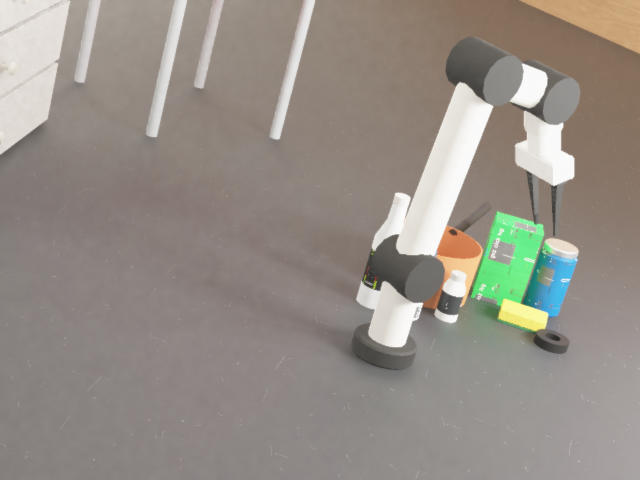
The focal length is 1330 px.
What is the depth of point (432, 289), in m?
2.36
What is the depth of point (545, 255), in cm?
277.5
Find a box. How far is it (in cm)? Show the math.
Position in the image: (507, 260)
Edge pixels: (493, 303), (521, 219)
Span in pixels = sqrt((521 - 493)^2 + (303 - 219)^2) = 89 px
True span: about 18.5 cm
Distance from the camera = focal length * true span / span in pixels = 1330 * 18.5 / 89 = 276.5 cm
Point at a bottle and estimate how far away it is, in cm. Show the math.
Position in the image: (451, 297)
Edge pixels: (443, 320), (460, 271)
Span in pixels = sqrt((460 - 443)^2 + (320 - 271)^2) = 52 px
True span: about 10.5 cm
Distance from the camera = focal length * true span / span in pixels = 1330 * 10.5 / 52 = 268.6 cm
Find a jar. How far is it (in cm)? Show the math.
Position in the image: (551, 276)
Edge pixels: (539, 309), (563, 241)
Span in pixels = sqrt((563 - 539)^2 + (309 - 241)^2) = 72 px
True span: about 15.1 cm
Distance from the camera = focal length * true span / span in pixels = 1330 * 15.1 / 72 = 278.9 cm
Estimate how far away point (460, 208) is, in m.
3.35
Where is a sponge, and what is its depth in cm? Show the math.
Position in the image: (522, 316)
Edge pixels: (500, 309), (545, 325)
Span in pixels = sqrt((545 - 500)^2 + (325 - 309)^2) = 48 px
True span: about 9.6 cm
Distance from the camera = focal length * true span / span in pixels = 1330 * 9.6 / 48 = 266.0 cm
